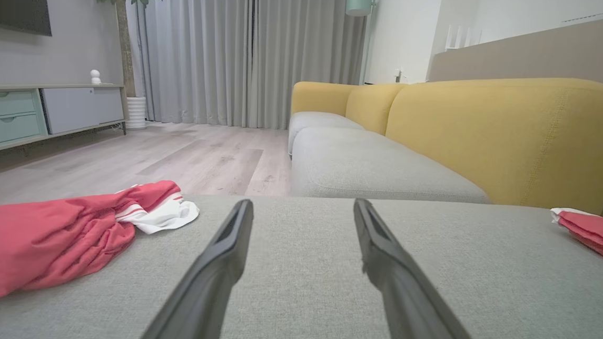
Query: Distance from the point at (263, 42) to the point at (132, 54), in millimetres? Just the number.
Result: 1658
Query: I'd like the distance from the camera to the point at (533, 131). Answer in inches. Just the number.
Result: 27.0
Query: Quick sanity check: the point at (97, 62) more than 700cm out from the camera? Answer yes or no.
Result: no
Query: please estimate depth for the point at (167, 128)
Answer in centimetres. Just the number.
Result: 317.0
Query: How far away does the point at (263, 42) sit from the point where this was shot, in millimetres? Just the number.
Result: 3547
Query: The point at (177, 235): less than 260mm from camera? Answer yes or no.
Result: no
